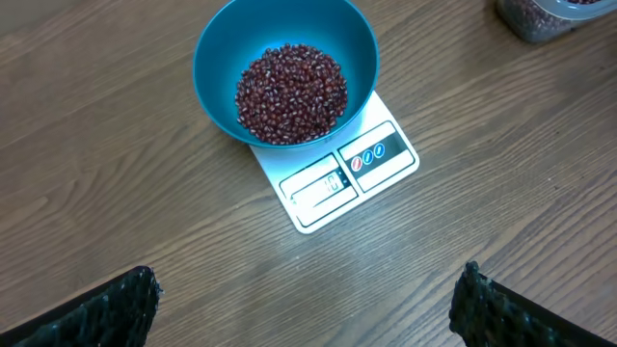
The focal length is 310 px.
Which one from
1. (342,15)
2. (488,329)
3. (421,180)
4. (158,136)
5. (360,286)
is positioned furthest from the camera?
(158,136)

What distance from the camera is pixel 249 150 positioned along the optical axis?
369mm

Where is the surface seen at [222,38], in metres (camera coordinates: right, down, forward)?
(-0.087, -0.135, 0.309)

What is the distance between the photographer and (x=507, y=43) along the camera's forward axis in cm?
38.2

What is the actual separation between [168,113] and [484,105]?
1.252ft

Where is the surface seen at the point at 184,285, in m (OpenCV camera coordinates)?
(-0.135, 0.119, 0.335)

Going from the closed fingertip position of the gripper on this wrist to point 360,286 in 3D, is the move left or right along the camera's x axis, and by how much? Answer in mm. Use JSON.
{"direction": "right", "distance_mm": 53}

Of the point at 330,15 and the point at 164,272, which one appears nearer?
the point at 330,15

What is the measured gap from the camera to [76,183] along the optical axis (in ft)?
1.221

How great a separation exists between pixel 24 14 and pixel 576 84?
73.2 centimetres

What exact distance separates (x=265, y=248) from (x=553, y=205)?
12.33 inches

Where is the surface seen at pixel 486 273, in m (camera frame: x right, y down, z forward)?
(0.182, 0.101, 0.320)

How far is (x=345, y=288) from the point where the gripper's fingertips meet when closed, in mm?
247

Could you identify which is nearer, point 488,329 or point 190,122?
point 488,329

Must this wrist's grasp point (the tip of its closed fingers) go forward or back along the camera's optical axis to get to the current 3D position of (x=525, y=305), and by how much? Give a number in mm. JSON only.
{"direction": "back", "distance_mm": 26}

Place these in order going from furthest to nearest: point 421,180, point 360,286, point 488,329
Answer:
point 421,180 > point 360,286 > point 488,329

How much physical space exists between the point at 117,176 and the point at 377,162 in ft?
1.000

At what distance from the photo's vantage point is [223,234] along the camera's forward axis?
1.136ft

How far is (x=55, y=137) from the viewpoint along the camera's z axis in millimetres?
389

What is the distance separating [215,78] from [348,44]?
0.140 metres

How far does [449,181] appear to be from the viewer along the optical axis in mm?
345

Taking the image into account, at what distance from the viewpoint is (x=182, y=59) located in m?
0.406

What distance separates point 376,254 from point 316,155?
12.3 cm

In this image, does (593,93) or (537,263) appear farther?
(593,93)

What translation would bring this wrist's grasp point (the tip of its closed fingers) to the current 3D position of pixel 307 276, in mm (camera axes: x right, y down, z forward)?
(-2, 73, 235)

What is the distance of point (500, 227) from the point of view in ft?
1.083

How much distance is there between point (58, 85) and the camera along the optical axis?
40.9cm
